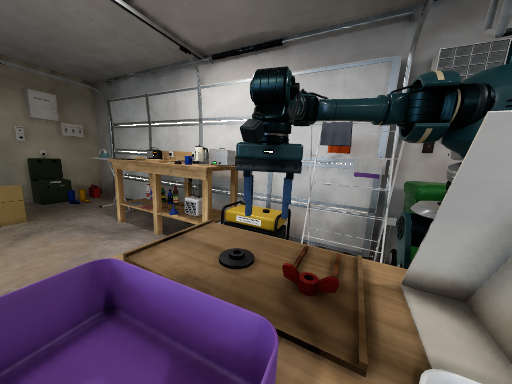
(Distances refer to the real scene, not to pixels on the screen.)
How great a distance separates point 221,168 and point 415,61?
81.78 inches

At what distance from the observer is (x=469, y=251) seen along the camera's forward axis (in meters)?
0.257

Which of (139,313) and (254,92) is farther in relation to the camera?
(254,92)

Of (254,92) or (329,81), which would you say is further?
(329,81)

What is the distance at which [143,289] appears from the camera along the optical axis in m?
0.228

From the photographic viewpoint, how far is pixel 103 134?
13.886ft

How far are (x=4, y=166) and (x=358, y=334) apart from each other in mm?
5307

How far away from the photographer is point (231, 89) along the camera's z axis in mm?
2572

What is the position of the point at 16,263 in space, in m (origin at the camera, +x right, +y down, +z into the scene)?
(-2.087, 0.623, 1.693)

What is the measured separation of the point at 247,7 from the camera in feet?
6.079

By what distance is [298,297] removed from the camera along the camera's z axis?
11.59 inches

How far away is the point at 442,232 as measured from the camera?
10.11 inches

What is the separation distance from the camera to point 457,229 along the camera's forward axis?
24.6cm

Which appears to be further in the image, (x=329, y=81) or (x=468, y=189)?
(x=329, y=81)

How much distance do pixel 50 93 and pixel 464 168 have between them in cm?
559.1

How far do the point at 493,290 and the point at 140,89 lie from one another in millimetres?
4497

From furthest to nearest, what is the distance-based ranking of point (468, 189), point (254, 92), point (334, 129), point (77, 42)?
point (77, 42) > point (334, 129) > point (254, 92) > point (468, 189)

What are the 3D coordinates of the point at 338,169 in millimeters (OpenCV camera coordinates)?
(907, -247, 2137)

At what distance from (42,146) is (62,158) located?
337mm

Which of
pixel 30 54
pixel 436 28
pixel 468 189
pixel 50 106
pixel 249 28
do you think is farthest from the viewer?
pixel 50 106

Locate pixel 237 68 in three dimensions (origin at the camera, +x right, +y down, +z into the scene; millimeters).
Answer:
(-247, -1646, 2589)

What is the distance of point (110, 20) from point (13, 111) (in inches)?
108.63

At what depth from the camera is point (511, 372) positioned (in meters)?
0.207
